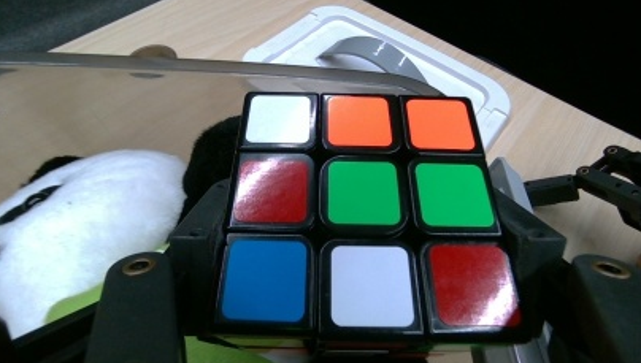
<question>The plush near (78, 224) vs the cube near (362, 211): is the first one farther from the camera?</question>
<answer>yes</answer>
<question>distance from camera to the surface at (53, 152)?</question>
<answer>approximately 182 millimeters</answer>
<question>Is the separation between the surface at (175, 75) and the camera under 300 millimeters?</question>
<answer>yes</answer>
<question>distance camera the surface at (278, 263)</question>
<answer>approximately 72 millimeters</answer>
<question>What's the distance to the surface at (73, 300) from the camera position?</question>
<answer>approximately 94 millimeters</answer>
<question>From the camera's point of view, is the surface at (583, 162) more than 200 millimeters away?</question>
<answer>yes</answer>
